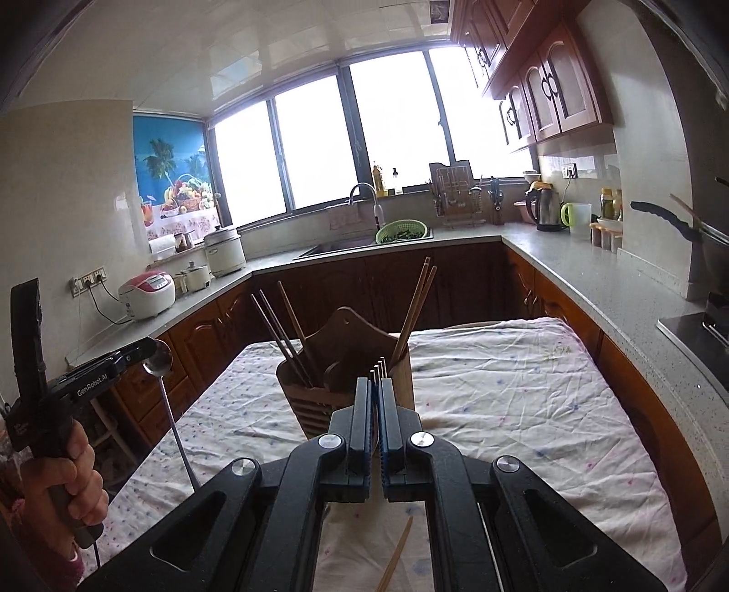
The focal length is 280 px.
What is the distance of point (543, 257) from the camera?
0.800m

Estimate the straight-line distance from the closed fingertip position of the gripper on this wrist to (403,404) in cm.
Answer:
18.4

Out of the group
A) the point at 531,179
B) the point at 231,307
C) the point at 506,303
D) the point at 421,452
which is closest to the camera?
the point at 421,452

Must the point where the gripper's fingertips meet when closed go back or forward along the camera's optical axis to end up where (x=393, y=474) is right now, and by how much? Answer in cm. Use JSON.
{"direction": "back", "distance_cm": 5.8}

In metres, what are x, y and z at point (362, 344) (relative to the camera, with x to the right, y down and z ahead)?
(-0.009, 0.038, 0.331)

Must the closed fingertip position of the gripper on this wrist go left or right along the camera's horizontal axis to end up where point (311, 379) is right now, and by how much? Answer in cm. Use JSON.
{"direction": "left", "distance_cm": 7.7}

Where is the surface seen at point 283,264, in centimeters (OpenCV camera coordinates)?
(-50.8, -28.1, 156.8)

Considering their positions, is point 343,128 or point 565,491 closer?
point 565,491

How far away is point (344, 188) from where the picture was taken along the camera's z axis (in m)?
2.036

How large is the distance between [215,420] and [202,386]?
886mm

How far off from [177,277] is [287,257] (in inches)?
28.98

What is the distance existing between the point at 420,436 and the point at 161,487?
1.528 ft

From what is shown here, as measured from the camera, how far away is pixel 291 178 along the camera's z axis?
6.799 feet

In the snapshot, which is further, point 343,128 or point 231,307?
point 343,128

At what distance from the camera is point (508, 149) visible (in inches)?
57.91

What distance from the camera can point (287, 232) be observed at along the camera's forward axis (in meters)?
2.066

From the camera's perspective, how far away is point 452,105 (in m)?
1.597

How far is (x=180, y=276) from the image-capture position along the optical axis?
4.425ft

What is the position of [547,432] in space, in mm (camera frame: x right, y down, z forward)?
(233, 157, 291)

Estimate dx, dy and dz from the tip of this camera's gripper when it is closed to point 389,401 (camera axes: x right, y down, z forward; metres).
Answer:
(0.006, -0.002, -0.026)

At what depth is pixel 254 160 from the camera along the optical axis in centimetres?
203.7

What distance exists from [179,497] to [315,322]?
1395 mm

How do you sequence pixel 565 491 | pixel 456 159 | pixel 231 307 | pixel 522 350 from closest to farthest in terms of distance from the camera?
pixel 565 491 → pixel 522 350 → pixel 231 307 → pixel 456 159

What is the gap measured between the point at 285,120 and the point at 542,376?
2461mm

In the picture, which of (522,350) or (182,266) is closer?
(522,350)

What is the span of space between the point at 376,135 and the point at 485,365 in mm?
1973

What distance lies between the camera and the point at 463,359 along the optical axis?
49.1 centimetres
